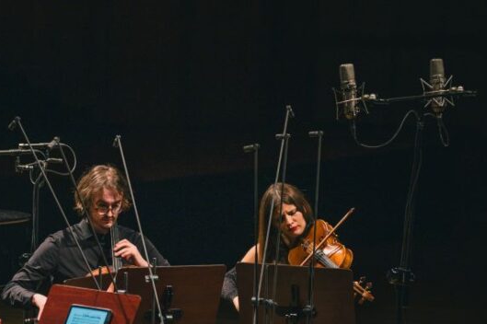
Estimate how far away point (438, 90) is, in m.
9.602
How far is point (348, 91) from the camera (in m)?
9.625
